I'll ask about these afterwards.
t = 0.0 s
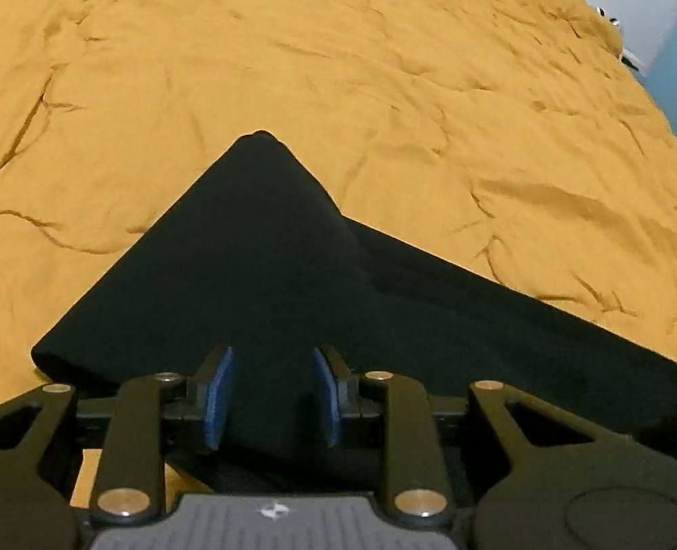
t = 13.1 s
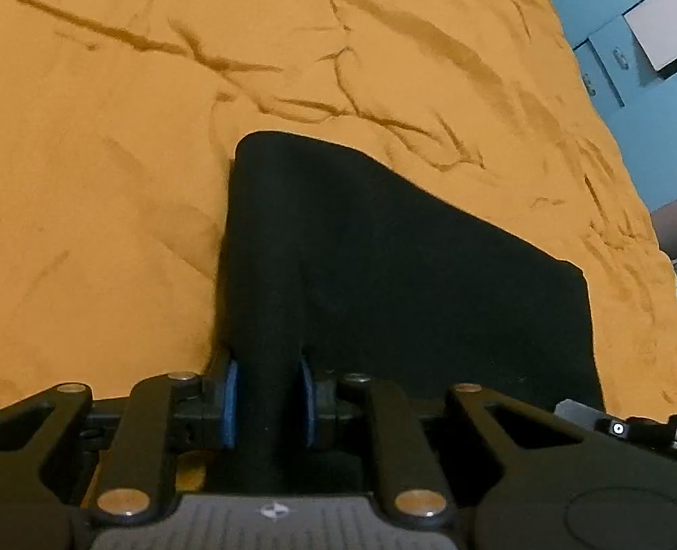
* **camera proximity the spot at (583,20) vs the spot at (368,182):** the spot at (368,182)
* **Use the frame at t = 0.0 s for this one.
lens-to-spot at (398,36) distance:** 54 cm
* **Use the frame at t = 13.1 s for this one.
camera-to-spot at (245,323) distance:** 15 cm
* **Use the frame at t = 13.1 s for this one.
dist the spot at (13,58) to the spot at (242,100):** 10 cm
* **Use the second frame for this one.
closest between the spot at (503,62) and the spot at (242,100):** the spot at (242,100)
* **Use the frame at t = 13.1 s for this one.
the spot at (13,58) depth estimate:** 14 cm
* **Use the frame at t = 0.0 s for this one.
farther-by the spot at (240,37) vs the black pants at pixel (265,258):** 19 cm
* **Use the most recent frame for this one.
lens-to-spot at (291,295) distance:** 16 cm
